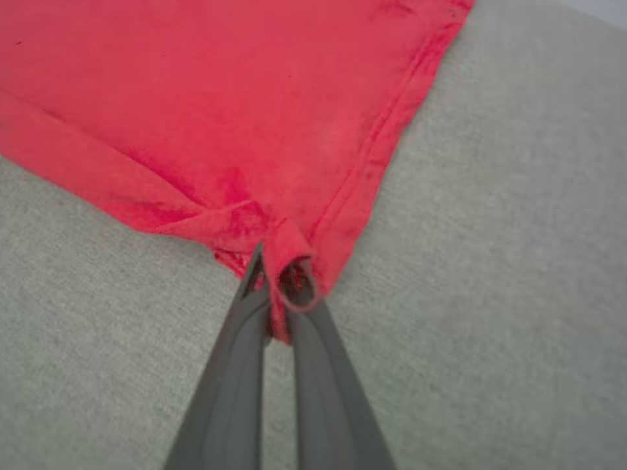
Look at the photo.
**Question:** What's the z-distance of the spot at (489, 308) from the camera, in inches?
**Answer:** 6.2

**Question:** From this vantage point, how far off is the spot at (571, 166), in inches?
**Answer:** 7.6

**Question:** Along the viewing direction, how far away is the spot at (113, 233), in inches?
**Answer:** 5.9

**Question:** Which is farther away in this picture, the spot at (462, 132) or the spot at (580, 59)?
**Answer:** spot at (580, 59)

**Question:** Distance between the spot at (489, 308) and the spot at (571, 166) please
Report lengths in inches.
**Answer:** 4.0

**Question:** Is the gap between the camera and the spot at (494, 384) smaller than 10 inches?
**Answer:** yes

**Question:** How far is the spot at (156, 196) from where the picture was taken, in inches?
**Answer:** 6.0

